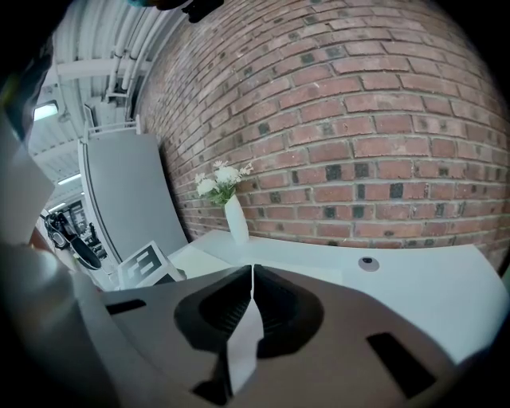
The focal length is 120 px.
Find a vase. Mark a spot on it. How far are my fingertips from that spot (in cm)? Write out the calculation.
Where the fingertips would meet: pixel (247, 262), depth ≈ 10.7 cm
Vase: pixel (236, 220), depth ≈ 45.3 cm
Ahead = object depth − fingertip depth = 45.3 − 10.7 = 34.6 cm
Right of the fingertips ≈ -6.2 cm
Down from the fingertips ≈ 0.2 cm
Distance = √(ahead² + right² + down²) = √(34.6² + (-6.2)² + 0.2²) = 35.2 cm
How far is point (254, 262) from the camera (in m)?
0.366
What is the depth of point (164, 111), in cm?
61.6
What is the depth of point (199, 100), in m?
0.429
